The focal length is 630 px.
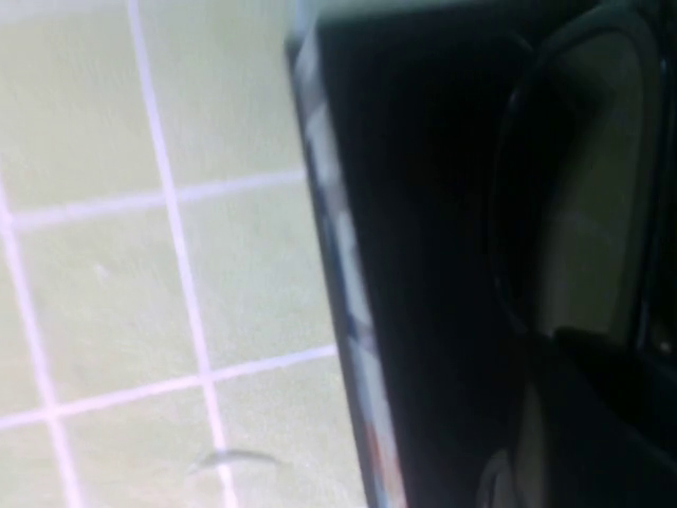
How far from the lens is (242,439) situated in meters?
0.174

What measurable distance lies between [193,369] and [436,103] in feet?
0.307

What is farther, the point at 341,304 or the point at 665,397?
the point at 341,304

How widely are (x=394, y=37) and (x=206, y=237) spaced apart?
68 mm

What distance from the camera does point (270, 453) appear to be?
0.176 metres

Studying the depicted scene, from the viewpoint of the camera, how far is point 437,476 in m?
0.171

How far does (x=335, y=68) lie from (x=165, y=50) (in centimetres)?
4.2

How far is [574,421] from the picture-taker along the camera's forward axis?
0.084 m

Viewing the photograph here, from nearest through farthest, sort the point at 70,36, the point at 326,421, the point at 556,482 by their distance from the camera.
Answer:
the point at 556,482 < the point at 70,36 < the point at 326,421

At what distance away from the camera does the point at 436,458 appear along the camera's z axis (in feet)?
0.559

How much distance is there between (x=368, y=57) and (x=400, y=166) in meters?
0.028

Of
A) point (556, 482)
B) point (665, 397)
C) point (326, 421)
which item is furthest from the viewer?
point (326, 421)

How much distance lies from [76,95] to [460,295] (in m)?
0.109

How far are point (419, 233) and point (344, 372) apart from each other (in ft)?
0.145

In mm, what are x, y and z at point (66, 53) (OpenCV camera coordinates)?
(-63, -50, 153)

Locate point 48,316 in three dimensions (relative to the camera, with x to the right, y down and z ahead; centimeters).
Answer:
(-7.1, 1.4, 16.2)

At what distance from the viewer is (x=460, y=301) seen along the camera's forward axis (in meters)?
0.169

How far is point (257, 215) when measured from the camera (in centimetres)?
16.7

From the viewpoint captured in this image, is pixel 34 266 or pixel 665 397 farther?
pixel 34 266

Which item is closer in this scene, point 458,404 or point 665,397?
point 665,397

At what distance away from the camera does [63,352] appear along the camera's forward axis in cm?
16.4

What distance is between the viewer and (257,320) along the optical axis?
0.171m

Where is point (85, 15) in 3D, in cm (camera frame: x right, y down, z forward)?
(-5.8, -5.8, 15.3)
